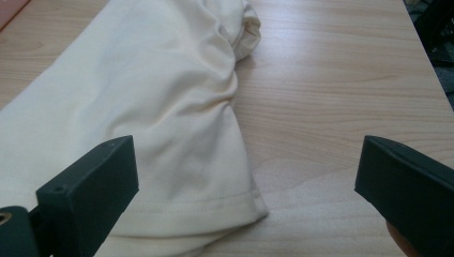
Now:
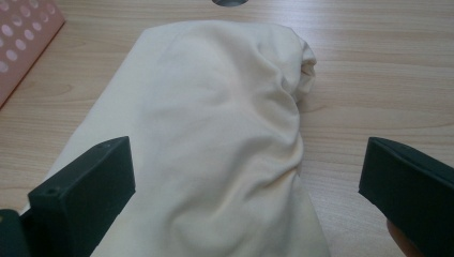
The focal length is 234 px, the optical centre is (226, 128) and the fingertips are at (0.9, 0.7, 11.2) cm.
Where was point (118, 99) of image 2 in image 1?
[83, 50]
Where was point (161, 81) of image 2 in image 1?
[121, 34]
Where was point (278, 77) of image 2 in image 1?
[217, 25]
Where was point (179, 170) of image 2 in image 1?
[124, 92]
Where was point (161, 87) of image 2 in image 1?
[120, 38]
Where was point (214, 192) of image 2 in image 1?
[153, 109]
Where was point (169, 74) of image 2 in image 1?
[129, 28]
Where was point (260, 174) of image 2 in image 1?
[194, 99]
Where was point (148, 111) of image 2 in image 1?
[107, 57]
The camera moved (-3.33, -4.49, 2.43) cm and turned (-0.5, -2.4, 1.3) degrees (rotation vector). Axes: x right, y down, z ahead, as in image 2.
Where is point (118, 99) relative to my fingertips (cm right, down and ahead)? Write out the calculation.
Same point in image 1: (83, 50)
Lens distortion: small
With the camera's turn undone = (83, 50) rotated by (0.5, 2.4, -1.3) degrees = (94, 53)
Shift in y = 53 - 99 = -46 px
Pixels from centre = 53 - 128 = -75 px
Depth = (focal length * move down - pixels from centre * move ahead) / shift = (234 * (-4.49) - (-75) * 2.43) / (-46) = (-1050.66 - (-182.25)) / (-46) = -868.41 / (-46) = 18.9 cm
Right of the camera = (x - centre x) * depth / focal length = (118 - 226) * 18.9 / 234 = -8.7 cm
Down from the camera = (y - centre y) * depth / focal length = (99 - 128) * 18.9 / 234 = -2.3 cm
Offset = (right, down, depth) - fingertips = (-8.7, -2.3, 18.9) - (0.9, 0.7, 11.2) = (-9.6, -3.0, 7.7) cm
Between the fingers? no
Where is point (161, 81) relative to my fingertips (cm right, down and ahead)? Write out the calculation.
Same point in image 1: (121, 34)
Lens distortion: small
With the camera's turn undone = (121, 34) rotated by (0.5, 2.4, -1.3) degrees = (130, 36)
Shift in y = 36 - 81 = -45 px
Pixels from centre = 36 - 128 = -92 px
Depth = (focal length * move down - pixels from centre * move ahead) / shift = (234 * (-4.49) - (-92) * 2.43) / (-45) = (-1050.66 - (-223.56)) / (-45) = -827.1 / (-45) = 18.4 cm
Right of the camera = (x - centre x) * depth / focal length = (161 - 226) * 18.4 / 234 = -5.1 cm
Down from the camera = (y - centre y) * depth / focal length = (81 - 128) * 18.4 / 234 = -3.7 cm
Offset = (right, down, depth) - fingertips = (-5.1, -3.7, 18.4) - (0.9, 0.7, 11.2) = (-6.0, -4.4, 7.2) cm
Between the fingers? no
